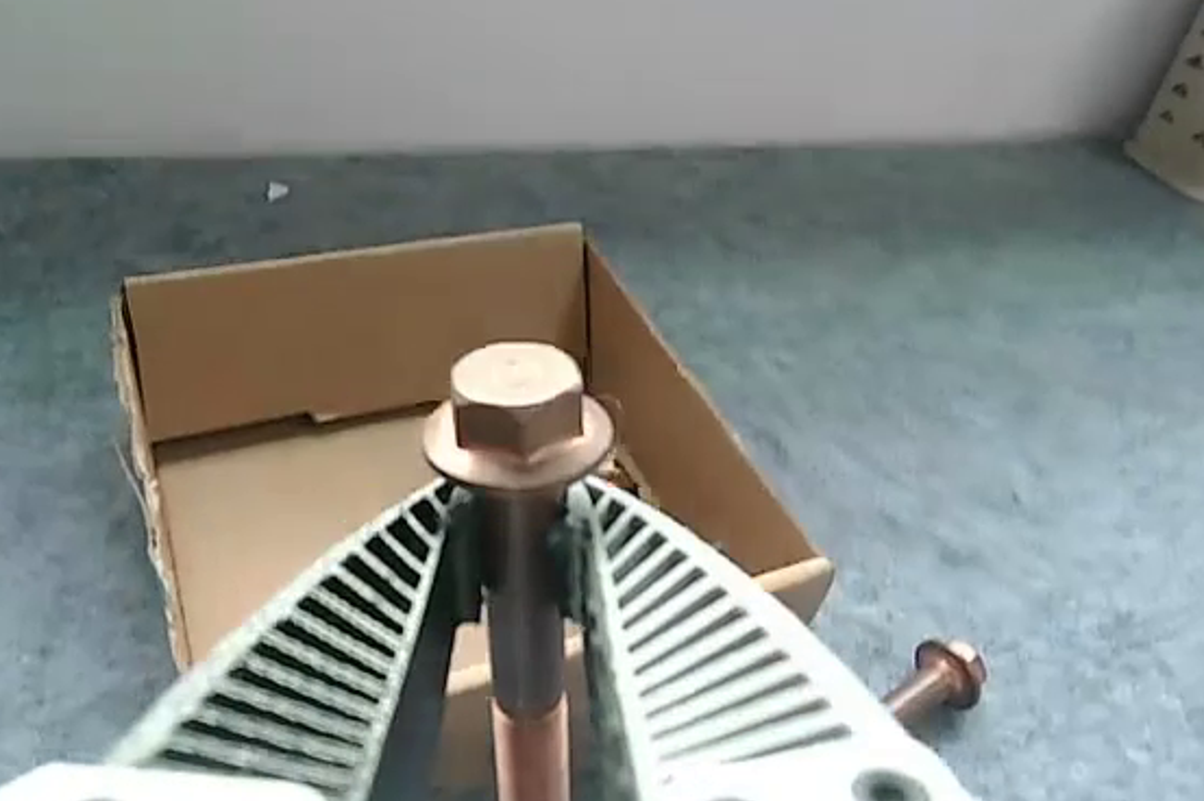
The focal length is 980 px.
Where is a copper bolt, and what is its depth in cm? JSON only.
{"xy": [950, 669], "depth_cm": 27.5}
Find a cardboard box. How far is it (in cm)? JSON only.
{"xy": [281, 381], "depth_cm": 31.2}
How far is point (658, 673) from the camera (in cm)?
8.8
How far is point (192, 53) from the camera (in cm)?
42.0
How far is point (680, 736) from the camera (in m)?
0.081
